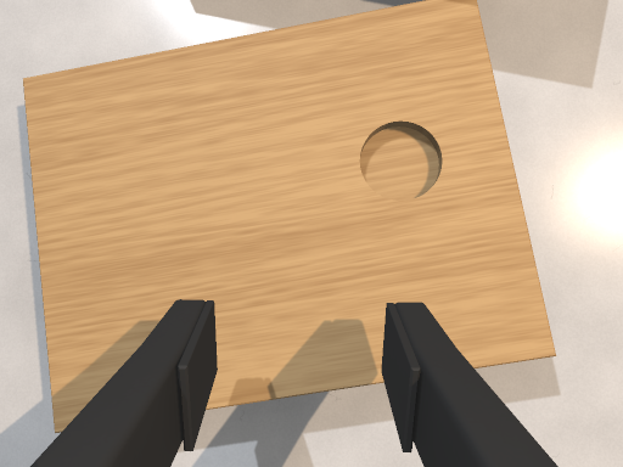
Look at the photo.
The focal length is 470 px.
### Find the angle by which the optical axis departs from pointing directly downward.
8°

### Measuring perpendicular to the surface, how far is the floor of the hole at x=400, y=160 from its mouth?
0.2 in

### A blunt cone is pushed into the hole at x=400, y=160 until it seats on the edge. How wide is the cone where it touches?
1.1 in

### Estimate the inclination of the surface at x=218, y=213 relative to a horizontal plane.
0°

